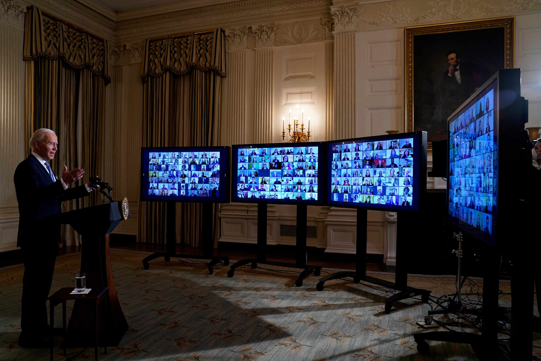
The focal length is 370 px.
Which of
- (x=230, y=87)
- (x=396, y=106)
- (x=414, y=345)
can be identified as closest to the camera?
(x=414, y=345)

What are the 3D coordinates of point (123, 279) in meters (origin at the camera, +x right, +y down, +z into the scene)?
(-1.71, 1.15, 4.28)

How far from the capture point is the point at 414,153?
3.32 metres

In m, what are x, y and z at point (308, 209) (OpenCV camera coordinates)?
(0.63, 0.48, 6.08)

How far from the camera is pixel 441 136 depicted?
5.18 metres

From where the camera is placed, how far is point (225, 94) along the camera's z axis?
6.55 metres

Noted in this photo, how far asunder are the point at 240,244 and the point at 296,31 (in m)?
3.74

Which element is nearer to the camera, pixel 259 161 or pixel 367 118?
pixel 259 161

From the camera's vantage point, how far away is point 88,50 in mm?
6571

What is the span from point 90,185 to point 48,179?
0.33 metres

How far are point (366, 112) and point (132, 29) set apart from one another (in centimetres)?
489

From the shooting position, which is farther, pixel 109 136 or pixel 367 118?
pixel 109 136

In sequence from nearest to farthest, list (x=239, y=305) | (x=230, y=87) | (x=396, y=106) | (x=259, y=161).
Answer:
(x=239, y=305)
(x=259, y=161)
(x=396, y=106)
(x=230, y=87)

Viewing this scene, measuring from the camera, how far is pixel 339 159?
4086mm

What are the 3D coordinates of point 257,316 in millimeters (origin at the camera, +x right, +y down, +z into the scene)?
(-111, 1153, 3113)

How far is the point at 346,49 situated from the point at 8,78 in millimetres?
5073

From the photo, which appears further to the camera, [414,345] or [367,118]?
[367,118]

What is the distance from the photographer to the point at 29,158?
2650 millimetres

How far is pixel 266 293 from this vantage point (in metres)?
3.77

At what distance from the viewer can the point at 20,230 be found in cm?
261

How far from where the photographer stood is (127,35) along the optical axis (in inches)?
286

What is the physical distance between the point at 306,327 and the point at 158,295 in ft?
5.33

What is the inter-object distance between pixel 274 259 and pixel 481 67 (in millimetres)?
3997
